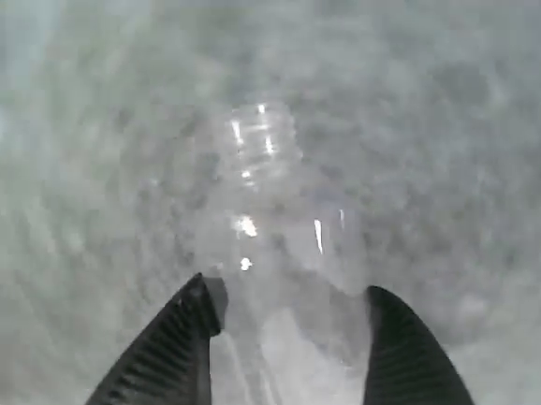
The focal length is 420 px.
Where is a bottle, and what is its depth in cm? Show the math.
Location: (287, 254)
Endpoints: (222, 277), (366, 272)
Apparent size = √((366 - 222)² + (277 - 272)²) = 144 px
True size ≈ 4.7 cm
Distance from the camera = focal length × true size / apparent size = 420 × 4.7 / 144 = 13.7 cm
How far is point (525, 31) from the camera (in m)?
0.10
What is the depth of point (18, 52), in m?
0.11
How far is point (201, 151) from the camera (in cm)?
12.0
